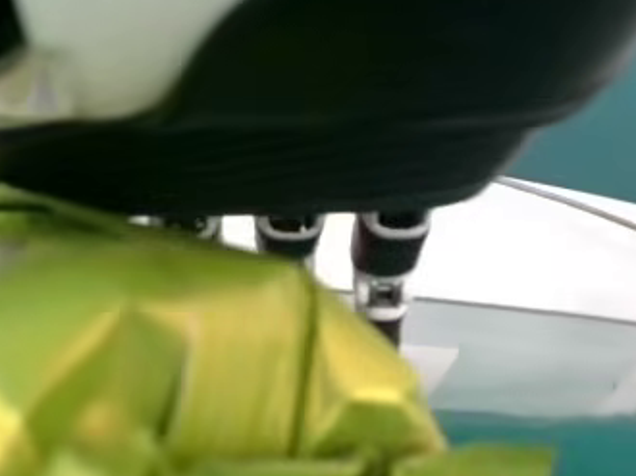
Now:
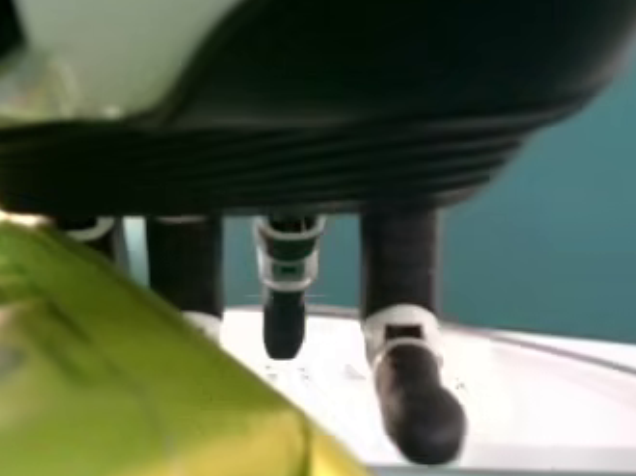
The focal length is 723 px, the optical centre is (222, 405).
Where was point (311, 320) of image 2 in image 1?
hidden
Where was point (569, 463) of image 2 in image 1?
[523, 297]
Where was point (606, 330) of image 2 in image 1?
[564, 176]
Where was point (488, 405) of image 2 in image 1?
[444, 231]
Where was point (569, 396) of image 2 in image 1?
[526, 231]
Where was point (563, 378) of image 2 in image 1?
[521, 214]
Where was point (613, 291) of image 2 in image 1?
[574, 138]
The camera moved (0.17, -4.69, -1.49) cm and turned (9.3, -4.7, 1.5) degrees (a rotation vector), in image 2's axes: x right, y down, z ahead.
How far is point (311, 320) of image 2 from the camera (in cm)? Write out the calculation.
In image 1: hidden, so can't triangulate
Depth ≈ 53.0 cm
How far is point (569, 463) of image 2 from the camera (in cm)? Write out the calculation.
In image 1: (523, 297)
Lens distortion: too large to triangulate
Depth ≈ 49.2 cm
